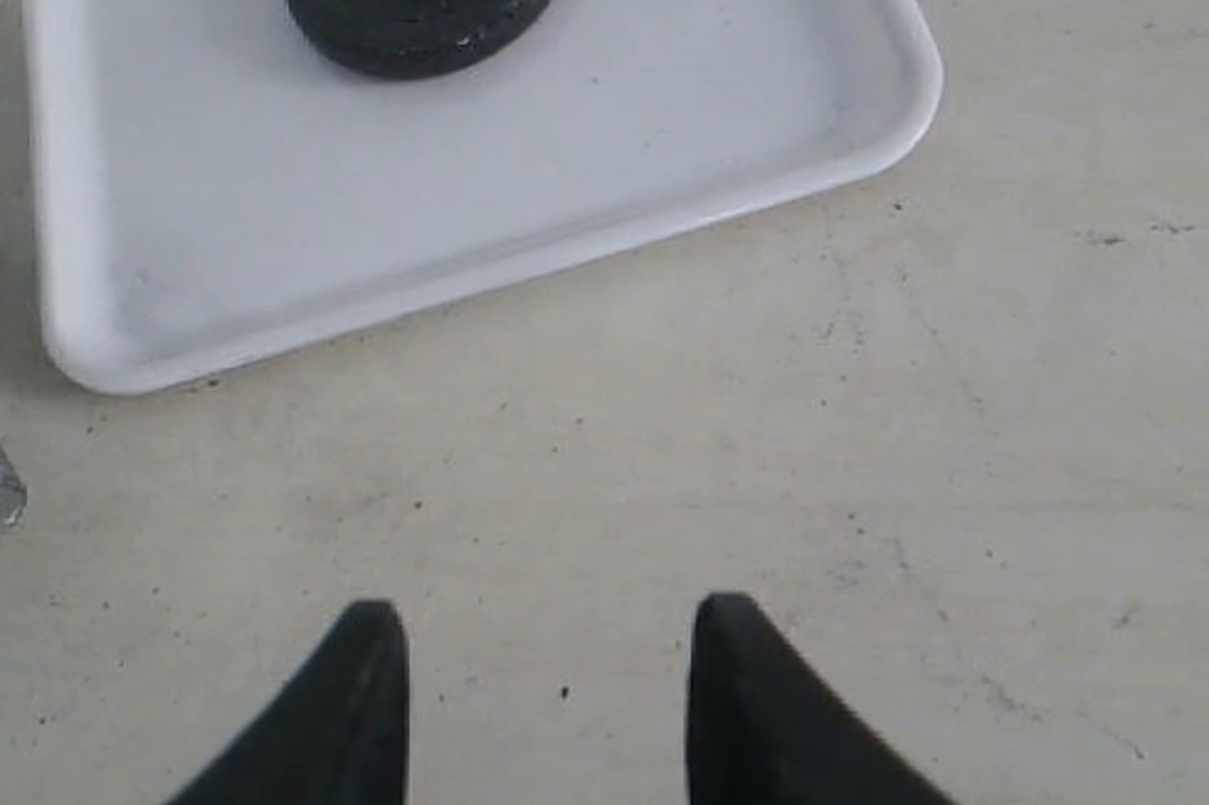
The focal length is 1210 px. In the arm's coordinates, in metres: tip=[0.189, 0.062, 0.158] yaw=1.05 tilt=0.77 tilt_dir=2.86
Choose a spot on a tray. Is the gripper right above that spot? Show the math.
Tray: at (247, 198)
Where the gripper would land: (703, 783)
Gap right in the picture ~ -0.131 m
Gap up in the picture ~ 0.166 m
Picture right, in the arm's axes = (cos(yaw), sin(yaw)) = (cos(1.05), sin(1.05)) = (0.498, 0.867)
Picture up, in the arm's axes = (-sin(yaw), cos(yaw)) = (-0.867, 0.498)
Move = gap right * picture right + gap up * picture up = -0.131 * (0.498, 0.867) + 0.166 * (-0.867, 0.498) = (-0.209, -0.031) m
Goal = tip + move = (0.189, 0.062) + (-0.209, -0.031) = (-0.020, 0.031) m
Distance to move = sqrt((-0.209)**2 + (-0.031)**2) = 0.211 m
Lined up (within 0.02 m)? 0.211 >= 0.02, so no
